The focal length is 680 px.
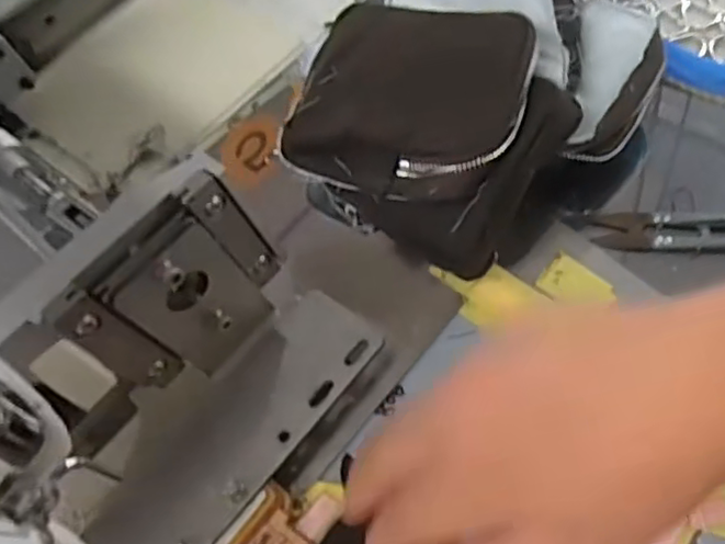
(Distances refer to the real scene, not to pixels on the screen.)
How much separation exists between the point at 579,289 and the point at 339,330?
12.7 centimetres

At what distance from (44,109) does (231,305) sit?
21.8 cm

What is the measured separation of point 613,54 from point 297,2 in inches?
9.65

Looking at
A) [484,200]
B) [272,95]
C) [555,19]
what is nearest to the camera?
[484,200]

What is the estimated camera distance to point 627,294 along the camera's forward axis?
340 millimetres

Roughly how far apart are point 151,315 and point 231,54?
249 mm

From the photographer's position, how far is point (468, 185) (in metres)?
0.341

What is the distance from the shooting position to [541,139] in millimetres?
335

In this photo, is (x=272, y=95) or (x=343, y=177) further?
(x=272, y=95)

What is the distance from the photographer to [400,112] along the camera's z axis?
36.9 centimetres

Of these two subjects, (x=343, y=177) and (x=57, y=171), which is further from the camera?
(x=57, y=171)

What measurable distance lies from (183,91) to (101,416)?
0.226 metres

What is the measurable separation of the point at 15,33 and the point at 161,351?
0.238 meters

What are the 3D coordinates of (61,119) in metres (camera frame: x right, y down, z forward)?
(-0.176, -0.094, 0.477)

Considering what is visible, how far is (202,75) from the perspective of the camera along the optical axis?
488mm

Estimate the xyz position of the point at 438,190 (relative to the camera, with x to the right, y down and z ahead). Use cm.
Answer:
(4.0, -4.2, 34.8)

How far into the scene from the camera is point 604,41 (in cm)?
36.8

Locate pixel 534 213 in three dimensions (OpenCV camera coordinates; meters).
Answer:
(0.107, -0.037, 0.414)

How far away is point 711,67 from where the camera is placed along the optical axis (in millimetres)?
392

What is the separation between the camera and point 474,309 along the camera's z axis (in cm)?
35.7

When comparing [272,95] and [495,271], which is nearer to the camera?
[495,271]

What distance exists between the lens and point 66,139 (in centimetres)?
47.4

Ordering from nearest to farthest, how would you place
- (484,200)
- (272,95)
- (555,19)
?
1. (484,200)
2. (555,19)
3. (272,95)
